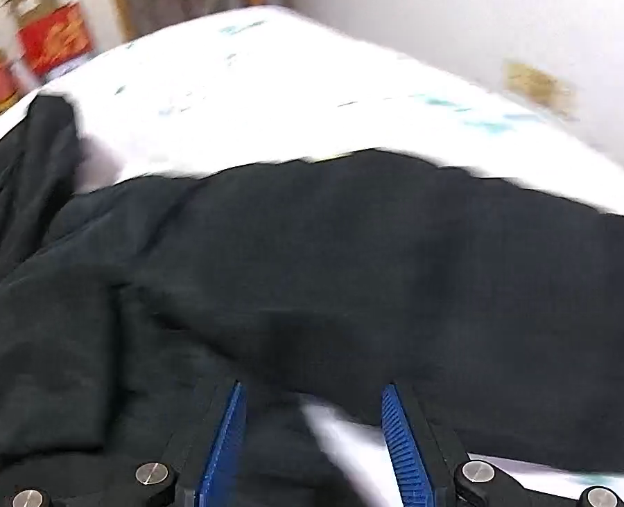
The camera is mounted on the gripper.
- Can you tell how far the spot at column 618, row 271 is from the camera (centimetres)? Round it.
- 17 cm, roughly.
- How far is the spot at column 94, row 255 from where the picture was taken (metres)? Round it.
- Approximately 0.28 m.
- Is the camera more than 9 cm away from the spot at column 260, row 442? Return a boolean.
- true
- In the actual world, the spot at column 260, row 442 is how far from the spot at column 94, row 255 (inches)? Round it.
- About 7 in.
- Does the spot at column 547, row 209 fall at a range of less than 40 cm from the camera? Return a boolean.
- true
